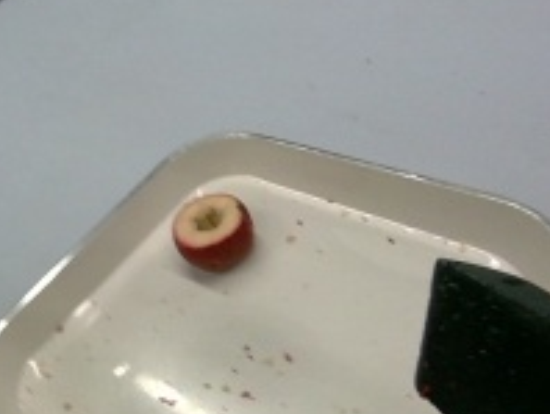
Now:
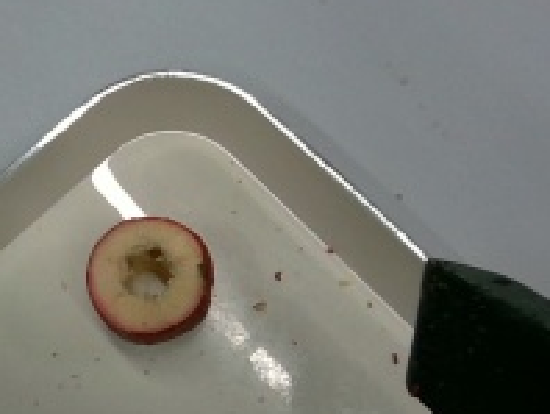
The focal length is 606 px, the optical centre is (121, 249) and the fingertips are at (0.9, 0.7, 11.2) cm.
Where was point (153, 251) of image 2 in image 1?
[209, 215]
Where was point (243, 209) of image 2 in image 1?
[270, 200]
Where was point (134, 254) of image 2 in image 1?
[199, 217]
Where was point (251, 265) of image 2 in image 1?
[281, 222]
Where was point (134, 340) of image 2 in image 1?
[212, 269]
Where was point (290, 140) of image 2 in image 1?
[290, 148]
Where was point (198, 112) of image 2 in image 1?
[235, 160]
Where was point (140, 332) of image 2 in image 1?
[207, 247]
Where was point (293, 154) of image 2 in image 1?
[294, 154]
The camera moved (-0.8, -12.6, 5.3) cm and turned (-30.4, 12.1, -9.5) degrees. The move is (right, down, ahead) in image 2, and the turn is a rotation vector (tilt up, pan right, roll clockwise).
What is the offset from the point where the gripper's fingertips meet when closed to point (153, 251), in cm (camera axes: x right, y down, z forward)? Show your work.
Match in image 1: (209, 215)
Lens distortion: small
Corrected for the turn = (209, 215) rotated by (30.4, -12.1, 9.5) degrees = (118, -143)
Shift in y = -143 - 251 = -394 px
Pixels from centre = -143 - 249 = -392 px
Depth = (focal length * move down - pixels from centre * move ahead) / shift = (606 * (-12.6) - (-392) * 5.3) / (-394) = (-7635.6 - (-2077.6)) / (-394) = -5558 / (-394) = 14.1 cm
Right of the camera = (x - centre x) * depth / focal length = (153 - 121) * 14.1 / 606 = 0.7 cm
Down from the camera = (y - centre y) * depth / focal length = (251 - 249) * 14.1 / 606 = 0.0 cm
Offset = (right, down, depth) - fingertips = (0.7, 0.0, 14.1) - (0.9, 0.7, 11.2) = (-0.2, -0.7, 2.9) cm
Would the fingertips close on that exact spot? no
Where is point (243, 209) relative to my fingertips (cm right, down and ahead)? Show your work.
Match in image 1: (270, 200)
Lens distortion: small
Corrected for the turn = (270, 200) rotated by (30.4, -12.1, 9.5) degrees = (190, -145)
Shift in y = -145 - 209 = -354 px
Pixels from centre = -145 - 249 = -394 px
Depth = (focal length * move down - pixels from centre * move ahead) / shift = (606 * (-12.6) - (-394) * 5.3) / (-354) = (-7635.6 - (-2088.2)) / (-354) = -5547.4 / (-354) = 15.7 cm
Right of the camera = (x - centre x) * depth / focal length = (243 - 121) * 15.7 / 606 = 3.2 cm
Down from the camera = (y - centre y) * depth / focal length = (209 - 249) * 15.7 / 606 = -1.0 cm
Offset = (right, down, depth) - fingertips = (3.2, -1.0, 15.7) - (0.9, 0.7, 11.2) = (2.3, -1.7, 4.5) cm
Would the fingertips close on that exact spot? no
